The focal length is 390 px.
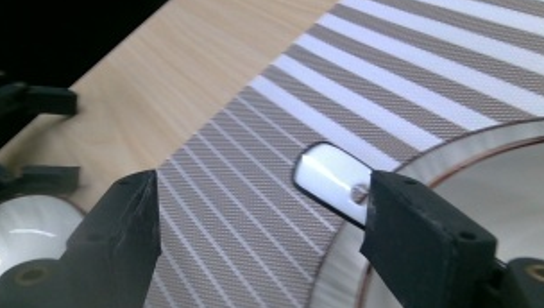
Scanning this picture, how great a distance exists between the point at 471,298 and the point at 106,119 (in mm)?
307

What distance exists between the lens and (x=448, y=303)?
0.072m

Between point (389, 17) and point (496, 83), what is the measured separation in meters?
0.086

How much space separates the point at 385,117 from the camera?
0.226m

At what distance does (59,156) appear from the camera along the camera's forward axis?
1.029ft

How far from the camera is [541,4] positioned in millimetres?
234

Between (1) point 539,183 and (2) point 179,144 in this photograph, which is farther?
(2) point 179,144

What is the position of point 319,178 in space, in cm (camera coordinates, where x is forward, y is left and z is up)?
(11.3, -1.3, -0.7)

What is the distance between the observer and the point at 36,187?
0.842 ft

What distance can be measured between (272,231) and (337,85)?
103mm

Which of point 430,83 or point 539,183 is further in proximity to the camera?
point 430,83

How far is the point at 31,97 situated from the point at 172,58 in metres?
0.125

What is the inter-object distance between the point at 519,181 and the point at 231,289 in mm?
136

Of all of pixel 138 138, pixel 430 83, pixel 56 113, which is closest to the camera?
pixel 430 83

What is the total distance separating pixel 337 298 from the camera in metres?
0.155

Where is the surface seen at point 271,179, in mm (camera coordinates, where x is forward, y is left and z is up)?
(228, 1, -15)

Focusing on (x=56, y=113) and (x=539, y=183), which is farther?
(x=56, y=113)

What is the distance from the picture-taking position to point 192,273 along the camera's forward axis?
0.210 metres

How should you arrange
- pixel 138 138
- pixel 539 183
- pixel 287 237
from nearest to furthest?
pixel 539 183 < pixel 287 237 < pixel 138 138

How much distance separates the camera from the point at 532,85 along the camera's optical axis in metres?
0.208

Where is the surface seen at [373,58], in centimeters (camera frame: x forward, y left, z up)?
(25.4, -6.2, 5.9)

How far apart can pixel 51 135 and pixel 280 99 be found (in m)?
0.221

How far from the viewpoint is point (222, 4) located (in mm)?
350
